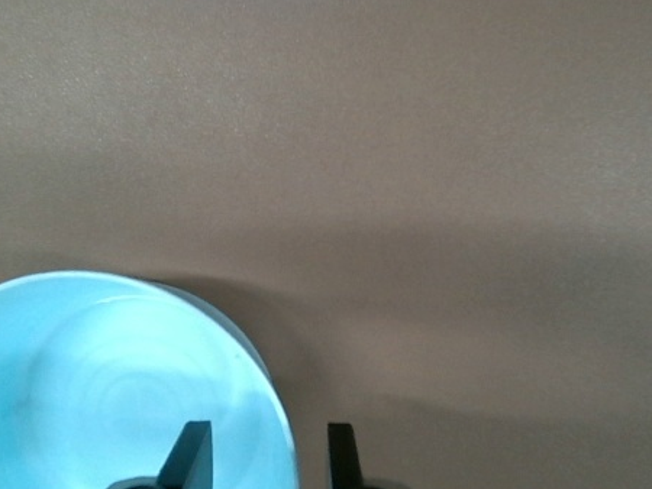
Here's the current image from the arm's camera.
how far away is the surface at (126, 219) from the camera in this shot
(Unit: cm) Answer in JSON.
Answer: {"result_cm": 18.9}
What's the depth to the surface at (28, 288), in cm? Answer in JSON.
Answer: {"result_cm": 15.2}
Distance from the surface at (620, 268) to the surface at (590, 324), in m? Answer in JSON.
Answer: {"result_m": 0.021}
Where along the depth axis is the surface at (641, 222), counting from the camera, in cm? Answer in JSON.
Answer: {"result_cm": 18.7}
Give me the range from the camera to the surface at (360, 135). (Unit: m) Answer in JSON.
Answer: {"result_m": 0.185}
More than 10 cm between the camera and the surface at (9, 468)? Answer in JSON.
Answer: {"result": true}
